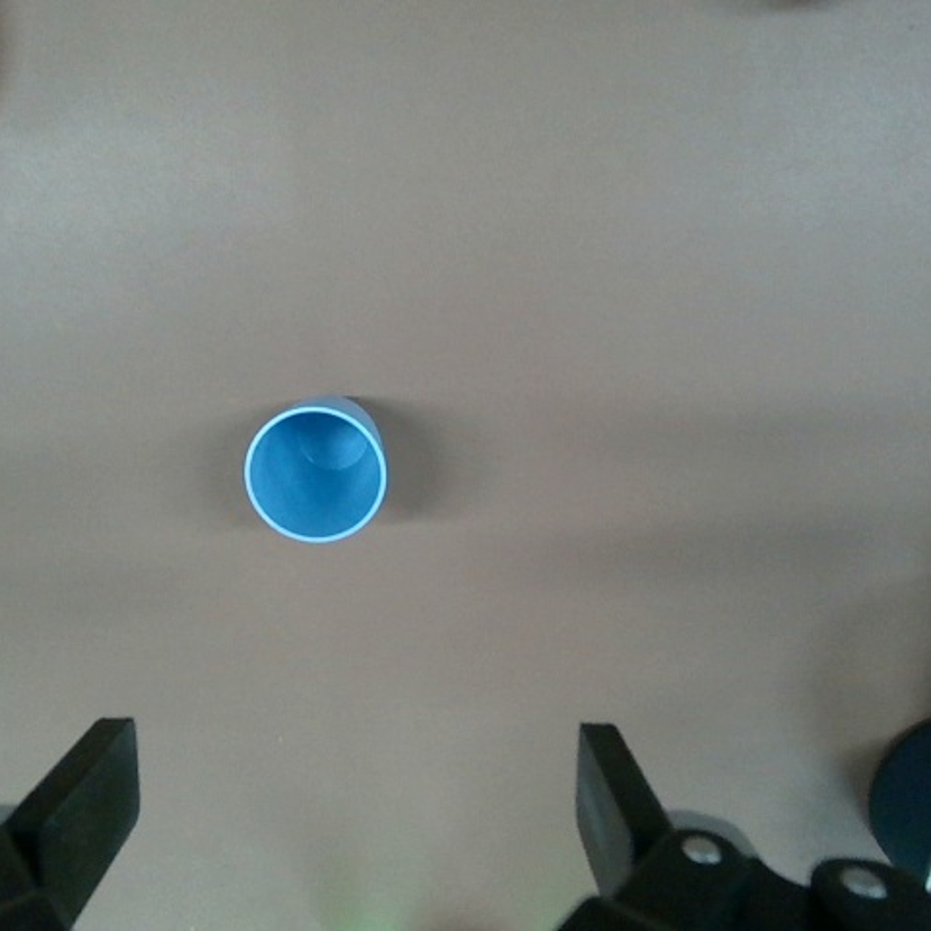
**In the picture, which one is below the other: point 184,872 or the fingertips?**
Point 184,872 appears below the fingertips in the picture.

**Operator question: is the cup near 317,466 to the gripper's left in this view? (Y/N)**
Y

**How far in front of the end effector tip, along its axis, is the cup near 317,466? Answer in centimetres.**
Measured along the approach axis, the fingertips are short of the cup near 317,466 by 35.7 centimetres.

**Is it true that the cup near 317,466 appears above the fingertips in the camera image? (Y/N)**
Y.

